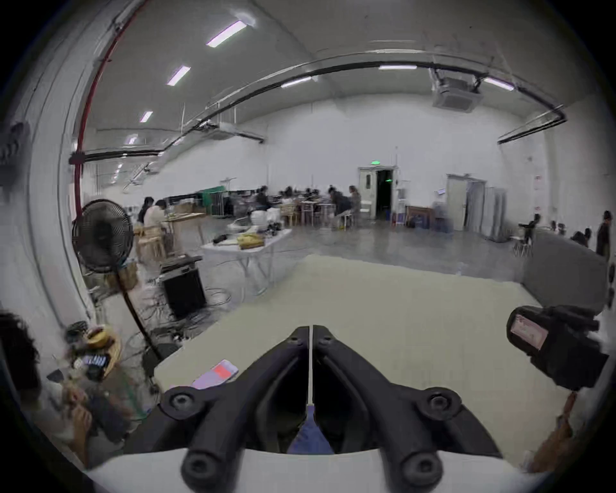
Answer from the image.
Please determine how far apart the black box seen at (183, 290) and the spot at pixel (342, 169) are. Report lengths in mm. 6897 mm
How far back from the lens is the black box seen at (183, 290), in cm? 133.5 cm
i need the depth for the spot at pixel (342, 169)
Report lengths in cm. 676.3 cm
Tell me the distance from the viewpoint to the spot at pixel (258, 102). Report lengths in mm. 6017 mm
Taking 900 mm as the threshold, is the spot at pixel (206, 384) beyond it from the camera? no
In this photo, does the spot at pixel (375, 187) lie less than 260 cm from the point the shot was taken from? no
